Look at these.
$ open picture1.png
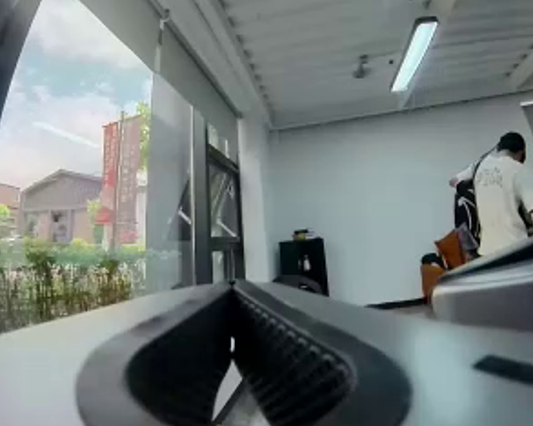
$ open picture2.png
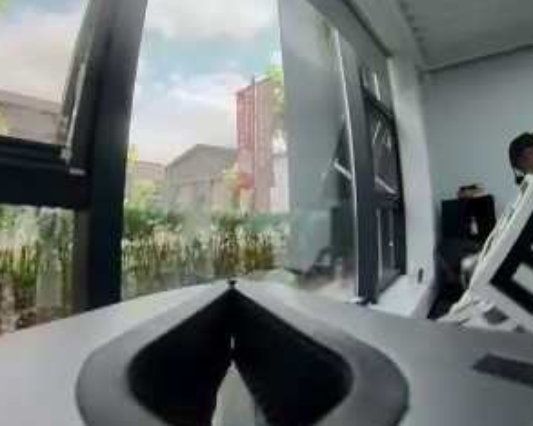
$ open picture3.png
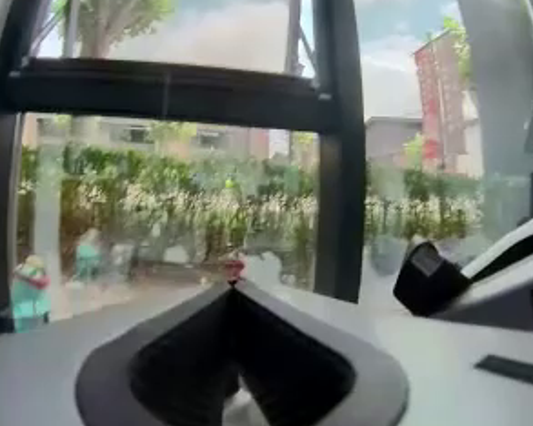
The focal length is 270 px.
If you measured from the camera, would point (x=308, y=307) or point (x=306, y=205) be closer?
Point (x=308, y=307)
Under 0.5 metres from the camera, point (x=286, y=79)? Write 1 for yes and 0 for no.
0
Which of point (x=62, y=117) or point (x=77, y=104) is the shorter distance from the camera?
Point (x=77, y=104)
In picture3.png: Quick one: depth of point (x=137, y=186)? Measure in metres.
About 0.77 metres
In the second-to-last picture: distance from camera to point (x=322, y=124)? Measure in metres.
About 1.57 metres
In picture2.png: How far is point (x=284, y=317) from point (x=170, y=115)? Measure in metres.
About 0.77 metres
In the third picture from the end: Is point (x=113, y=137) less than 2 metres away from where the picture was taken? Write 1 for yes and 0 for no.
1
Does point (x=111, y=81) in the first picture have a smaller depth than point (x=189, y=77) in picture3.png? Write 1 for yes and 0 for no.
0
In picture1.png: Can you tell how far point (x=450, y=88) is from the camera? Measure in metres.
About 3.34 metres
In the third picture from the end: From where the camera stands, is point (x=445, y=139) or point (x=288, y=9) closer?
Point (x=288, y=9)
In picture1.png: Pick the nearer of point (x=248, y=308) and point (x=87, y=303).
Point (x=248, y=308)
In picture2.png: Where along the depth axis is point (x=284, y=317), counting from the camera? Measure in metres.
About 0.09 metres
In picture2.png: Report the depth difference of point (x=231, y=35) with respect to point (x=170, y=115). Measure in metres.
About 0.15 metres
